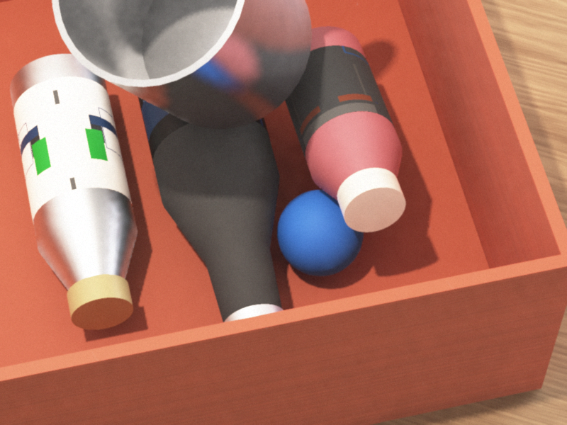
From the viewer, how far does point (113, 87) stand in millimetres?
892

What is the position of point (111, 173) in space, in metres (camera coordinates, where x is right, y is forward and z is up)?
(-0.084, 0.812, 0.019)

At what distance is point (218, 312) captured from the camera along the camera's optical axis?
819mm

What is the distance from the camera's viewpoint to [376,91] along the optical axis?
2.665ft

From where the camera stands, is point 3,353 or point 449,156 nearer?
point 3,353

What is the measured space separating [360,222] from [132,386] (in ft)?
0.479

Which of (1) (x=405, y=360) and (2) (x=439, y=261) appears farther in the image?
(2) (x=439, y=261)

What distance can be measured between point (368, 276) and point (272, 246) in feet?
0.169

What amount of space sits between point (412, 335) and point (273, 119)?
20.1 centimetres

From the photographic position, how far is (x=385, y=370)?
0.743 meters

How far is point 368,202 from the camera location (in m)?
0.772

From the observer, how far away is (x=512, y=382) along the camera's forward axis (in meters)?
0.787

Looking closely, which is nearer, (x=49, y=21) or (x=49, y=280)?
(x=49, y=280)

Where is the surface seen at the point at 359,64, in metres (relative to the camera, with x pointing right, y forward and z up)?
(0.038, 0.820, 0.074)

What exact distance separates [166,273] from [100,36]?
135 millimetres

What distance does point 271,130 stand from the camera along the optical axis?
0.877m

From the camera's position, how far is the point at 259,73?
74.6cm
